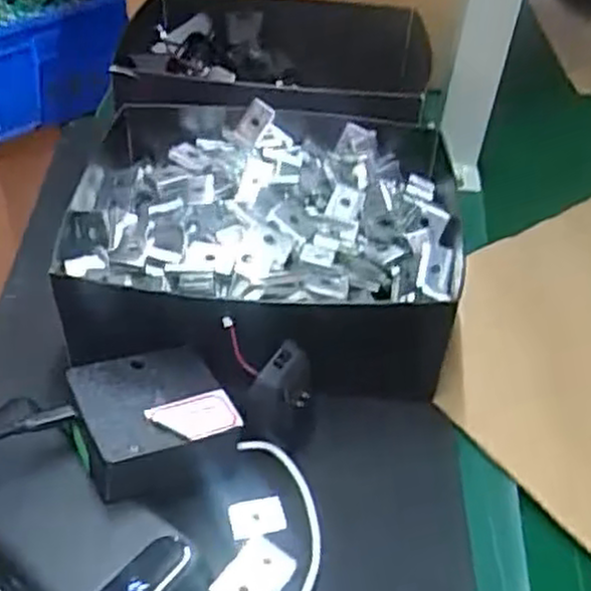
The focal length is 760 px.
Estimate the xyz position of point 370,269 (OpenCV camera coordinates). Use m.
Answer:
(0.044, -0.015, 0.449)

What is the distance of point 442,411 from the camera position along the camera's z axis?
0.466m

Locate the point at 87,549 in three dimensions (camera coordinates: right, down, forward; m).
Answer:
(-0.102, 0.124, 0.367)

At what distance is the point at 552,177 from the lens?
70.6cm

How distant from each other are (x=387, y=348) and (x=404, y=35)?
374 mm

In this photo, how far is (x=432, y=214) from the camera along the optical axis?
0.497m

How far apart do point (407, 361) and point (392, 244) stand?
0.239ft

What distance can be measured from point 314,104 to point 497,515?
0.993 feet

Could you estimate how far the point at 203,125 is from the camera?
0.559 metres

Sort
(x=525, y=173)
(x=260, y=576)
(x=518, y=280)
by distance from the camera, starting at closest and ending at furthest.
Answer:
(x=260, y=576) < (x=518, y=280) < (x=525, y=173)

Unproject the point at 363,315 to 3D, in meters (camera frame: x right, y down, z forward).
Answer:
(0.037, 0.011, 0.419)

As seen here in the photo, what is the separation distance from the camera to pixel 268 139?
54.7 centimetres

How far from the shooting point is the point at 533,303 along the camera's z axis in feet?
1.787

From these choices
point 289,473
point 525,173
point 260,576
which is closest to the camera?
point 260,576

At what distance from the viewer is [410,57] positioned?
2.316 feet

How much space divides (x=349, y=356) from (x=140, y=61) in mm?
312

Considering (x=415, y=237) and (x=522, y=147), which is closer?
(x=415, y=237)

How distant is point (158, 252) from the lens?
1.437 ft

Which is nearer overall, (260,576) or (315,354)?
(260,576)

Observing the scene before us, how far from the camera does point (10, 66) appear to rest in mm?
930

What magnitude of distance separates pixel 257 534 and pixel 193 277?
0.142 meters

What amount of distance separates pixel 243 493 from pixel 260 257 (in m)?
0.133

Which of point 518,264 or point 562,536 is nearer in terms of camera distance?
point 562,536
